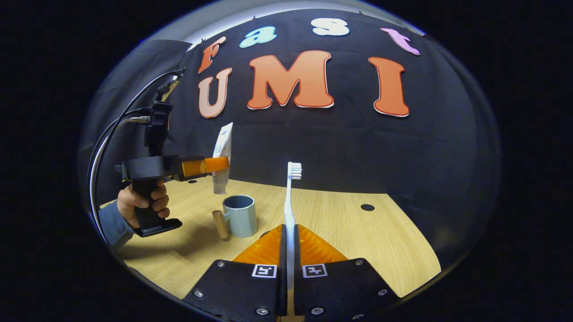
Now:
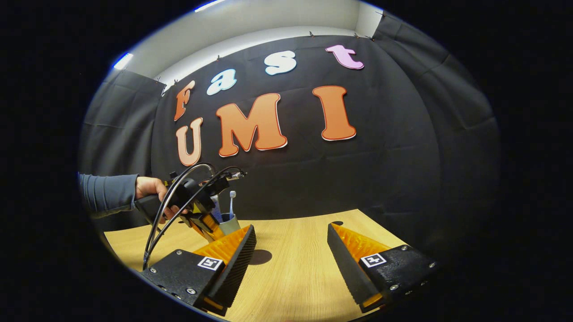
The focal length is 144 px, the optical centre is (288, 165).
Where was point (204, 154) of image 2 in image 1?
[228, 106]
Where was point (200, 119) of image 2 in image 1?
[229, 69]
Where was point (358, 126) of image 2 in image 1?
[412, 107]
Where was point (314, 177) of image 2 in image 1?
[354, 149]
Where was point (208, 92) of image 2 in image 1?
[241, 45]
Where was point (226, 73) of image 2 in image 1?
[264, 29]
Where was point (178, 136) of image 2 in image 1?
[200, 87]
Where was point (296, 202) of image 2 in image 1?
[327, 174]
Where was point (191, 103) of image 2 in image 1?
[220, 55]
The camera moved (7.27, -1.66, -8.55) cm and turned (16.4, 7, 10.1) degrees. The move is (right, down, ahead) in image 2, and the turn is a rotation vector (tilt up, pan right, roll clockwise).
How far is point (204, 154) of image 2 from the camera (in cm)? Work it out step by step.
In image 1: (228, 106)
Lens distortion: too large to triangulate
Depth: about 72.3 cm
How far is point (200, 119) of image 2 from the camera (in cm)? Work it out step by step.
In image 1: (229, 69)
Lens distortion: too large to triangulate
Depth: about 72.4 cm
